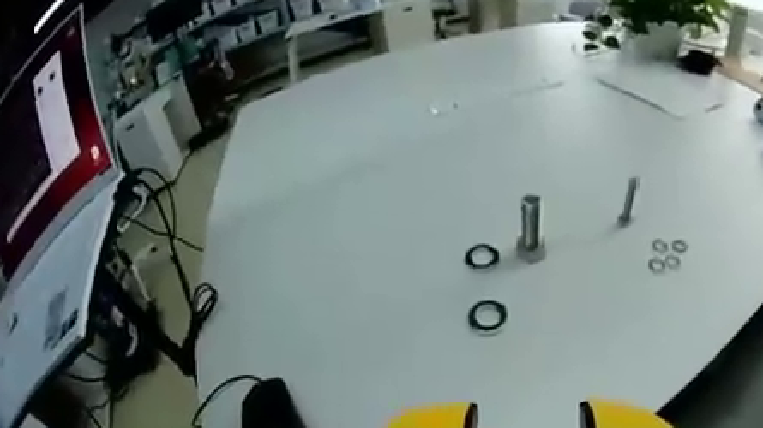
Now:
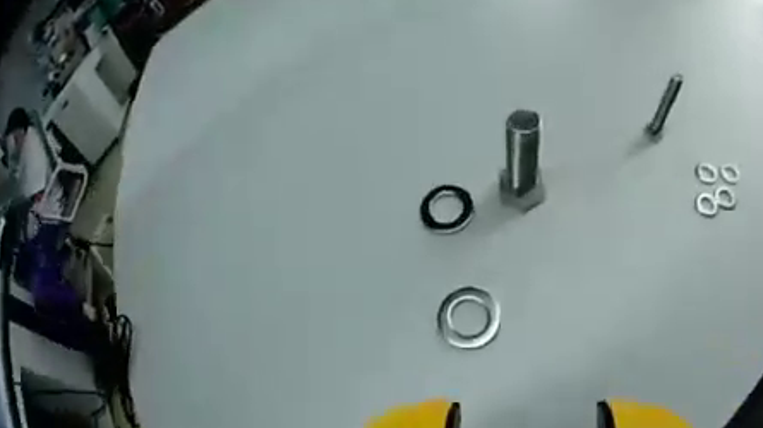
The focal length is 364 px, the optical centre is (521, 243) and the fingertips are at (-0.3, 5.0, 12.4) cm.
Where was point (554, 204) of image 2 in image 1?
[554, 260]
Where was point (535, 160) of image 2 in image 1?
[537, 223]
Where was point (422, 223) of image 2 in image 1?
[465, 264]
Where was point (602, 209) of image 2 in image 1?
[584, 264]
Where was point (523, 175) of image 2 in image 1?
[531, 234]
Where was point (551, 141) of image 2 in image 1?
[551, 218]
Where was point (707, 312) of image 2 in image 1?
[652, 331]
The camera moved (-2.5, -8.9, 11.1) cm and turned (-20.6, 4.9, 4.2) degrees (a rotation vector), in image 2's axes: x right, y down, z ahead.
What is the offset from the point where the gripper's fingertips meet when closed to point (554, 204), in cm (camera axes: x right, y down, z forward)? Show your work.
Same point in image 1: (554, 260)
Lens distortion: small
With the camera's turn undone = (554, 260) rotated by (20.6, -4.9, -4.2) degrees = (520, 124)
Shift in y = 124 - 204 = -80 px
Pixels from centre = 124 - 243 = -119 px
Depth = (focal length · move down - pixels from centre · move ahead) / shift = (364 · (-8.9) - (-119) · 11.1) / (-80) = (-3239.6 - (-1320.9)) / (-80) = -1918.7 / (-80) = 24.0 cm
Right of the camera = (x - centre x) · depth / focal length = (554 - 521) · 24.0 / 364 = 2.2 cm
Down from the camera = (y - centre y) · depth / focal length = (204 - 243) · 24.0 / 364 = -2.6 cm
Offset = (right, down, depth) - fingertips = (2.2, -2.6, 24.0) - (-0.3, 5.0, 12.4) = (2.5, -7.6, 11.6) cm
Would closing now pinch that exact spot? no
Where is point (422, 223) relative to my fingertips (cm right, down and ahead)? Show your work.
Same point in image 1: (465, 264)
Lens distortion: small
With the camera's turn undone = (465, 264) rotated by (20.6, -4.9, -4.2) degrees = (426, 135)
Shift in y = 135 - 223 = -88 px
Pixels from centre = 135 - 243 = -108 px
Depth = (focal length · move down - pixels from centre · move ahead) / shift = (364 · (-8.9) - (-108) · 11.1) / (-88) = (-3239.6 - (-1198.8)) / (-88) = -2040.8 / (-88) = 23.2 cm
Right of the camera = (x - centre x) · depth / focal length = (422 - 521) · 23.2 / 364 = -6.3 cm
Down from the camera = (y - centre y) · depth / focal length = (223 - 243) · 23.2 / 364 = -1.3 cm
Offset = (right, down, depth) - fingertips = (-6.3, -1.3, 23.2) - (-0.3, 5.0, 12.4) = (-6.0, -6.3, 10.8) cm
Would closing now pinch that exact spot? no
